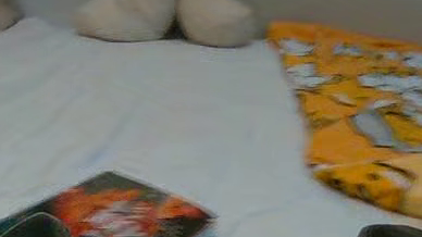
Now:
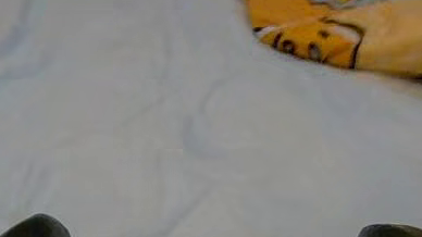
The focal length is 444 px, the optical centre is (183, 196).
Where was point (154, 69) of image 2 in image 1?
[201, 192]
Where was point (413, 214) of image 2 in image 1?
out of view
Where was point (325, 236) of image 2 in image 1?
out of view
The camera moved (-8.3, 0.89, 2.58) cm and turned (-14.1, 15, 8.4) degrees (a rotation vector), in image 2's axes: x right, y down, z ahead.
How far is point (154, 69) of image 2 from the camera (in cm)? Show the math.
Match in image 1: (201, 192)
Lens distortion: small
Corrected for the turn = (201, 192) rotated by (14.1, -15, -8.4) degrees = (72, 85)
Parallax in x = 72 − 154 = -82 px
Pixels from centre = 72 − 183 = -111 px
Depth = (focal length × move right − pixels from centre × move ahead) / parallax = (444 × (-8.3) − (-111) × 2.58) / (-82) = (-3685.2 − (-286.38)) / (-82) = -3398.82 / (-82) = 41.4 cm
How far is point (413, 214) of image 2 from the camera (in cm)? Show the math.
Match in image 1: out of view, so can't triangulate
Depth by eye ≈ 31.4 cm
